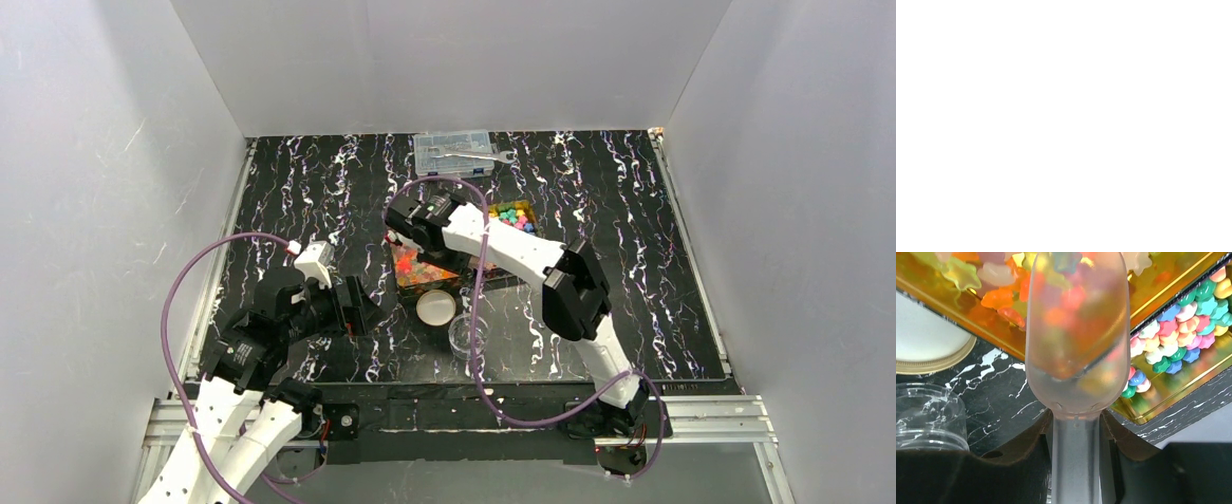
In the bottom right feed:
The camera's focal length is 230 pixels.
Which one's nearer, the pastel candies at (1182, 325) or the glossy candies at (998, 296)? Answer in a sentence.
Depth-wise, of the pastel candies at (1182, 325) and the glossy candies at (998, 296), the nearer is the glossy candies.
Say the depth of the translucent scoop at (1078, 330). (in m) Answer in a sentence.
The range from the camera to the translucent scoop at (1078, 330) is 0.110 meters.
The gold-lined tin tray at (1199, 375) is further than the point at (1068, 402) by how much? (in m) Answer in a sentence.
Seen from the camera, the gold-lined tin tray at (1199, 375) lies further off than the point at (1068, 402) by about 0.175 meters.
Which sits further from the lens, the point at (1119, 401) or the point at (1138, 427)? Answer in a sentence.
In terms of distance to the camera, between the point at (1138, 427) and the point at (1119, 401) the larger belongs to the point at (1138, 427).
